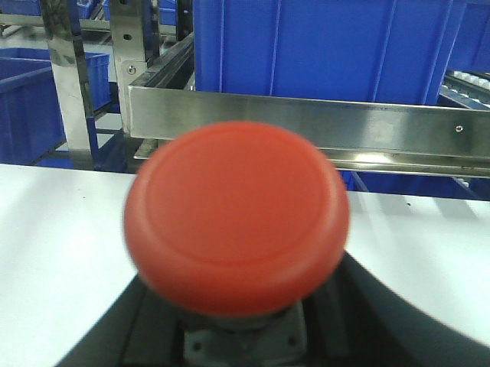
Query: Grasp planning: width of the red button at (237, 213)?
Result: 43 mm
